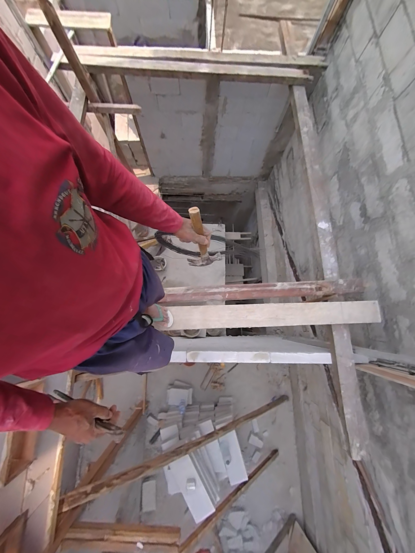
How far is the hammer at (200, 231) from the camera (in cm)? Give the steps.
Edge pixels: (188, 209), (214, 262)
Physical span across the view: about 18.9 cm
Span in pixels = sqrt((214 - 188)^2 + (262 - 209)^2) = 59 px
Focal length: about 210 px
Distance from the camera = focal length * physical span / span in pixels = 210 * 18.9 / 59 = 67.3 cm
